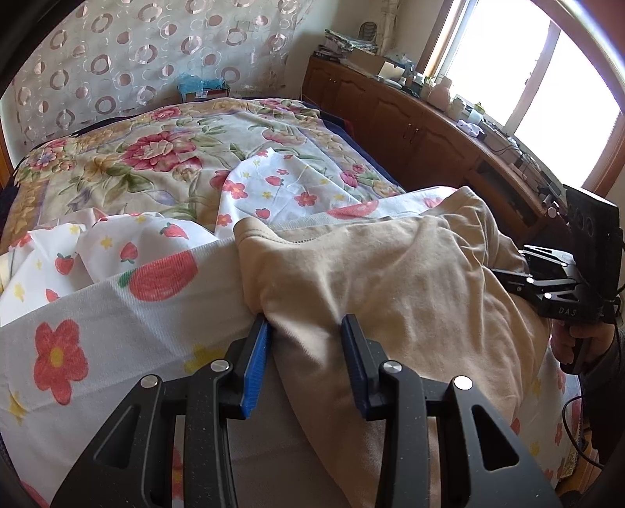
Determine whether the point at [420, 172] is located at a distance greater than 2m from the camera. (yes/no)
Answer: no
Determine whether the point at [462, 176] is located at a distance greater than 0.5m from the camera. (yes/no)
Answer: yes
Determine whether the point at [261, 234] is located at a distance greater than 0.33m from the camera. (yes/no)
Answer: no
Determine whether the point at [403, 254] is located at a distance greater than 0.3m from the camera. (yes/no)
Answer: no
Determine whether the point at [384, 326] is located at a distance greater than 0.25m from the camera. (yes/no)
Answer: no
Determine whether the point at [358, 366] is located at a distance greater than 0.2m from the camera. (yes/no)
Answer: no
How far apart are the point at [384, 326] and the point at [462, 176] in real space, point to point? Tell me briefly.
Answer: 1.206m
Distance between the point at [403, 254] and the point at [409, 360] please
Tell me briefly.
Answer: Approximately 0.065m.
